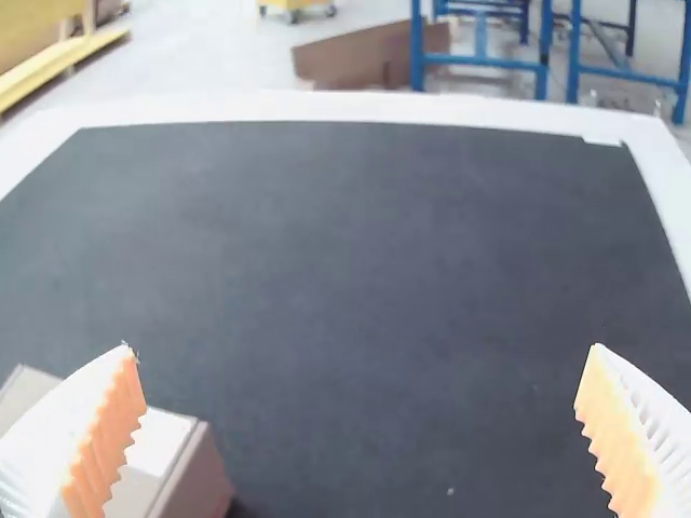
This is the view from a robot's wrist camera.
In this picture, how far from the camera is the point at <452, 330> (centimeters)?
approx. 53.9 cm
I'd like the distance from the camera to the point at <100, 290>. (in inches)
approx. 24.0 in
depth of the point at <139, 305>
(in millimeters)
approx. 586 mm
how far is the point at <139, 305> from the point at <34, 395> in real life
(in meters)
approx. 0.227 m
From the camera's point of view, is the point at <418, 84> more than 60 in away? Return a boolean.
true
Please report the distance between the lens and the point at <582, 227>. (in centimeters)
approx. 66.8 cm
